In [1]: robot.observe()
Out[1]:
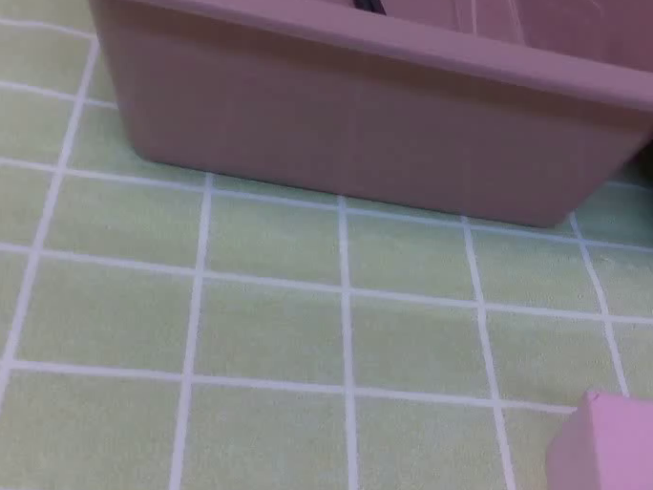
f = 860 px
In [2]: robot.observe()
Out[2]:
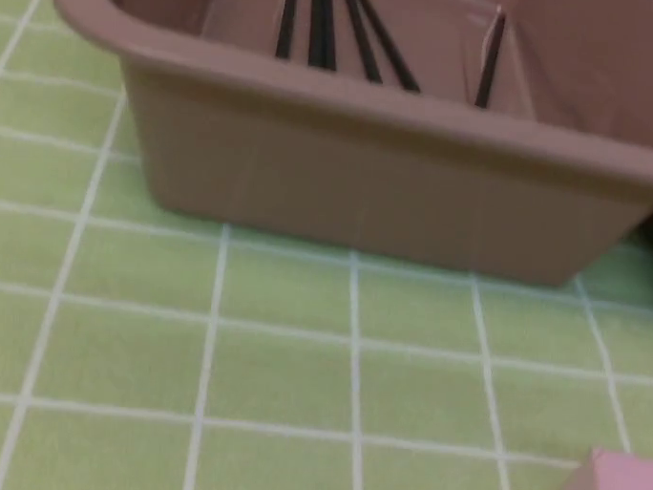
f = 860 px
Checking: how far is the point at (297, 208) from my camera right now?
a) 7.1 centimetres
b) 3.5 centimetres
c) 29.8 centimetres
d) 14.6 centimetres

c) 29.8 centimetres

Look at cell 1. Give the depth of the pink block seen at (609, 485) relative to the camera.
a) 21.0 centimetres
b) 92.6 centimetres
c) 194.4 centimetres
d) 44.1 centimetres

a) 21.0 centimetres

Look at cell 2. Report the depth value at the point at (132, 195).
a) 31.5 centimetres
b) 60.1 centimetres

a) 31.5 centimetres

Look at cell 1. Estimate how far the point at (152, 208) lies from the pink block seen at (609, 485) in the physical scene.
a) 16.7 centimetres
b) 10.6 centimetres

a) 16.7 centimetres

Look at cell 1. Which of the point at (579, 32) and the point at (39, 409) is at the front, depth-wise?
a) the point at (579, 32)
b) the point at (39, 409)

b) the point at (39, 409)

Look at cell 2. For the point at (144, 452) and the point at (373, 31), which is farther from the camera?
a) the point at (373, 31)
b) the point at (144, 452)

a) the point at (373, 31)

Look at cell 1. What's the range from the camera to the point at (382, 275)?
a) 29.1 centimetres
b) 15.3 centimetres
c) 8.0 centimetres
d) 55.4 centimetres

a) 29.1 centimetres

